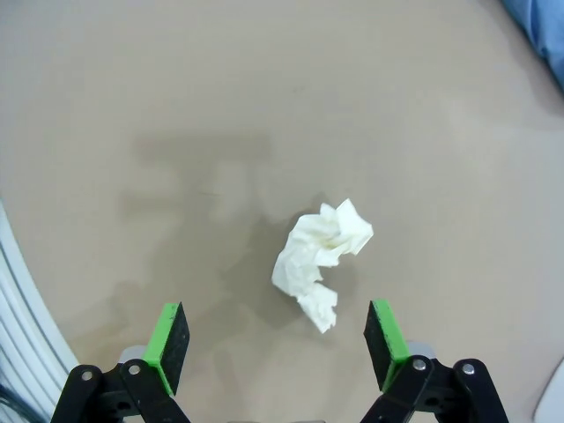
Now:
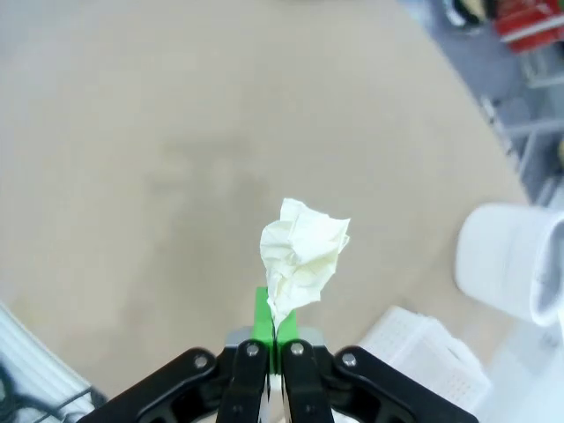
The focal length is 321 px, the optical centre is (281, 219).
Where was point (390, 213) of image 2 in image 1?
[536, 345]
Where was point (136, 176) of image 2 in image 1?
[383, 239]
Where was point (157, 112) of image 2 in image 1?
[433, 168]
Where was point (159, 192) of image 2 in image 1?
[399, 270]
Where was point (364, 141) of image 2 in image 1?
[550, 275]
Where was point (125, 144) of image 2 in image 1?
[386, 190]
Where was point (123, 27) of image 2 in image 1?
[418, 33]
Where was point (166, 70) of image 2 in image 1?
[453, 120]
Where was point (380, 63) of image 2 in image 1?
out of view
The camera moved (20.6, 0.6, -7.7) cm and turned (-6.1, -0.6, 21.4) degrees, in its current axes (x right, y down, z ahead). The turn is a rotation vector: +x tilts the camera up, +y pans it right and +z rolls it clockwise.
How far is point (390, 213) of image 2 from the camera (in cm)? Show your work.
Same point in image 1: (536, 345)
Lens distortion: too large to triangulate
Depth by eye ≈ 35.0 cm
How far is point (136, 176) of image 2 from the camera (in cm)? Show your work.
Same point in image 1: (383, 239)
Lens distortion: too large to triangulate
Depth by eye ≈ 28.4 cm
